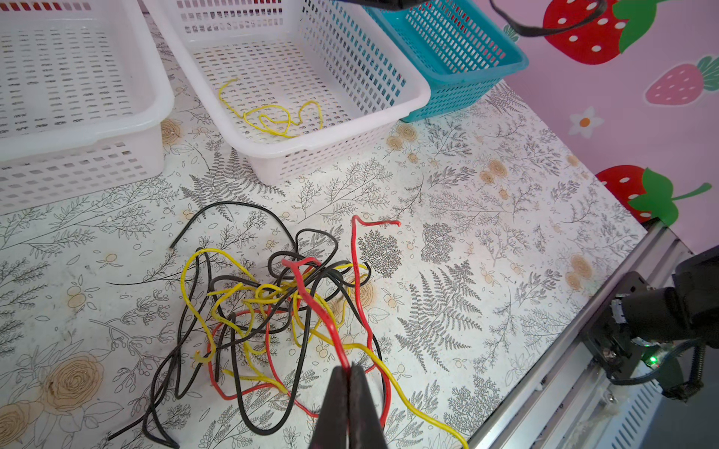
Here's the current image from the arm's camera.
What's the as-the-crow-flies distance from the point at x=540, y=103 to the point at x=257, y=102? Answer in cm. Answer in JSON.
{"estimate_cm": 67.7}

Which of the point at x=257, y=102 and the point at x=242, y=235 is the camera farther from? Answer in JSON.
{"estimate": "point at x=257, y=102"}

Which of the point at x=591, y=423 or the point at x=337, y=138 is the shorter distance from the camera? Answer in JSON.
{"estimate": "point at x=337, y=138"}

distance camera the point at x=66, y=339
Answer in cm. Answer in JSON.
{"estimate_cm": 21.7}

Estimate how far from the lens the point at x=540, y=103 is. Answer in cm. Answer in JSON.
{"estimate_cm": 62.9}

